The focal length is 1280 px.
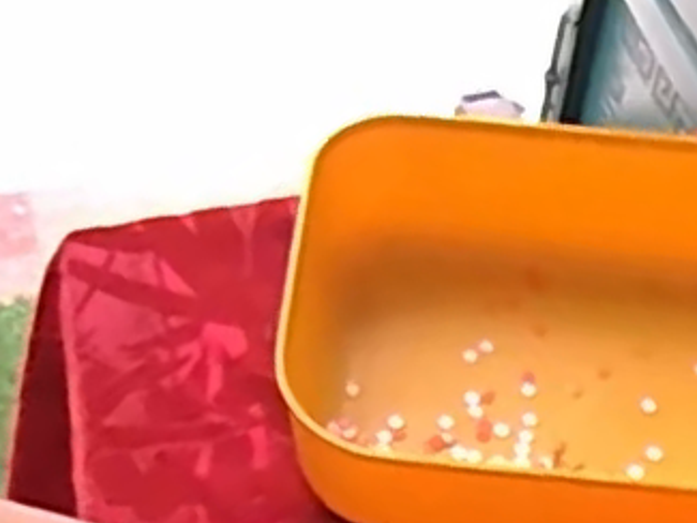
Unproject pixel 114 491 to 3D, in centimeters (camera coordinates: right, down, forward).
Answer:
(-7.4, 7.3, 40.9)

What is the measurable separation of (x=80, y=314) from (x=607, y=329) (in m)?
0.185

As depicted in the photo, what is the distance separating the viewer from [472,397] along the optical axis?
429mm

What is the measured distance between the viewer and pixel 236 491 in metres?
0.404

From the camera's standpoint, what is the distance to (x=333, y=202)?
439mm

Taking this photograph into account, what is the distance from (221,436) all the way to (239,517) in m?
0.028

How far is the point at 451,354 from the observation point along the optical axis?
1.446ft

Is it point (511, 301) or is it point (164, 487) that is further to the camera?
point (511, 301)

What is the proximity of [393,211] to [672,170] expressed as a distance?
98 millimetres

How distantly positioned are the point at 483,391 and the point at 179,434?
0.334ft

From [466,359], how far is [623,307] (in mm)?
63

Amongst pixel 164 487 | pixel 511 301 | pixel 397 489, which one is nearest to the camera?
pixel 397 489

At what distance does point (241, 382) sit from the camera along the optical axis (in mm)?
429

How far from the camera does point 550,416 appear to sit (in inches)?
16.83

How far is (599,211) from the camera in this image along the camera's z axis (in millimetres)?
456

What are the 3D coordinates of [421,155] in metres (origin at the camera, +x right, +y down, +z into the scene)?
(0.025, -0.036, 0.437)

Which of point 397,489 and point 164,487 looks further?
point 164,487

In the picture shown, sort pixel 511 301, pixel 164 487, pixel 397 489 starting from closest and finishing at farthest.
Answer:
1. pixel 397 489
2. pixel 164 487
3. pixel 511 301

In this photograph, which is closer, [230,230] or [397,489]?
[397,489]

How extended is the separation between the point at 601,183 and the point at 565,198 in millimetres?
14

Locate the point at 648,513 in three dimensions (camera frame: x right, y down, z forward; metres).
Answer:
(0.084, 0.070, 0.360)

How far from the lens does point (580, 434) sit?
424 mm

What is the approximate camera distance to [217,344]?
17.38 inches
